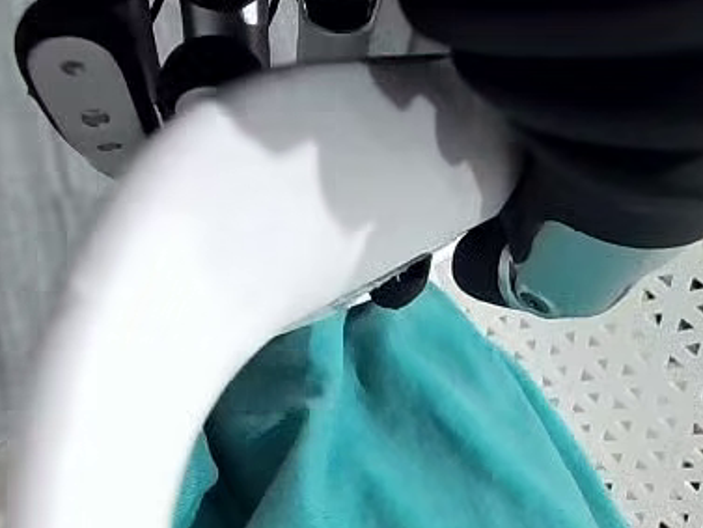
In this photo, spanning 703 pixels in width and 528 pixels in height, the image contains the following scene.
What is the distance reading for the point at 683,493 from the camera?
253mm

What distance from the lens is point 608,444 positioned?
0.265 meters

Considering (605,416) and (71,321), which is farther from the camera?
(605,416)

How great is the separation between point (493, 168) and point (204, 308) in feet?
0.138

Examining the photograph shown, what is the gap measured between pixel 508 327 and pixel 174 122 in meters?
0.236

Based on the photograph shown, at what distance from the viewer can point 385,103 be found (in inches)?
2.71

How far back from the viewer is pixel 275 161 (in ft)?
0.206

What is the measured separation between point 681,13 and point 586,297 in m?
0.050

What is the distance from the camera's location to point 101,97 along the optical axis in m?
0.090

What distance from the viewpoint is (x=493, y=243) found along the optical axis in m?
0.094

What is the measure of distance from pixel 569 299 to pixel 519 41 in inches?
1.84

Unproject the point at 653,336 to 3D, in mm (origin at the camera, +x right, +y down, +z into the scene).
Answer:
(127, 30, 242)

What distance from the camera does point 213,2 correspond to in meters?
0.088

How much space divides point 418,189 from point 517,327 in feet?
0.704

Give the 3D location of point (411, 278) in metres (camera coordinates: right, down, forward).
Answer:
(0.012, 0.003, 0.112)

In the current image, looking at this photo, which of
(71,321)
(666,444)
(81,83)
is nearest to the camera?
(71,321)

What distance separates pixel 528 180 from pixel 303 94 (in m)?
0.033

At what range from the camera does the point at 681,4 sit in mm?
44

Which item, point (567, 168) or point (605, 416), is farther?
point (605, 416)

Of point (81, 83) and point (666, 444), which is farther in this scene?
point (666, 444)

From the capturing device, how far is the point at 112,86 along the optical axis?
0.087 m

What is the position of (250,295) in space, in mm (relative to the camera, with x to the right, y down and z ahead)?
(-11, 3, 64)

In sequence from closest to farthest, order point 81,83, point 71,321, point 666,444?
1. point 71,321
2. point 81,83
3. point 666,444
